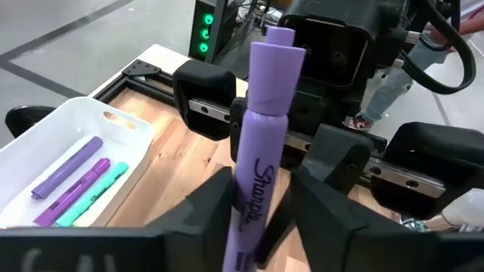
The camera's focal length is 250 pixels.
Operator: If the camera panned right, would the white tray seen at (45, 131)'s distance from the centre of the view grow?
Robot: Yes
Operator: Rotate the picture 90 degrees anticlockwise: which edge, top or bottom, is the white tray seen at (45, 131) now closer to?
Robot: Bottom
